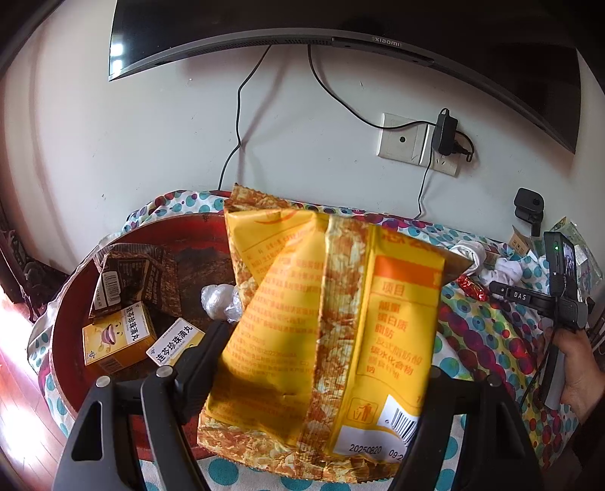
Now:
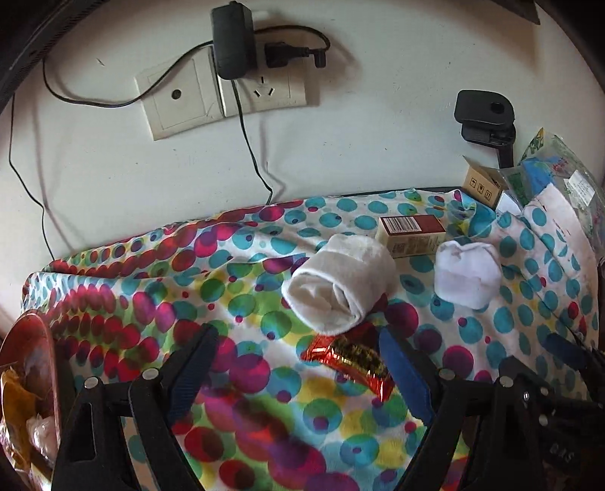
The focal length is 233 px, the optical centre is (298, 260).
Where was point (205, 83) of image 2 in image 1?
[419, 143]
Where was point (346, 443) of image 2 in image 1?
[473, 319]
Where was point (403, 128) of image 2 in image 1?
[487, 202]
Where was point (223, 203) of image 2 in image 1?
[391, 208]
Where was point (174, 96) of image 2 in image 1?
[401, 140]
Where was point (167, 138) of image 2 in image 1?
[384, 158]
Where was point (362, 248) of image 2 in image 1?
[477, 245]
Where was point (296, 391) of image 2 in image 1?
[452, 295]
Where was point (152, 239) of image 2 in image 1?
[343, 212]
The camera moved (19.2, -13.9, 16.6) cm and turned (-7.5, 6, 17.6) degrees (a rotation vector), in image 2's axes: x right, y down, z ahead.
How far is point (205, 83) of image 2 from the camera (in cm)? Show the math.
Match in image 1: (419, 143)
Lens distortion: too large to triangulate
Depth by eye ≈ 16.2 cm
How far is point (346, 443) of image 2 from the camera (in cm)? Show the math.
Match in image 1: (473, 319)
Lens distortion: too large to triangulate
Depth by eye ≈ 10.9 cm
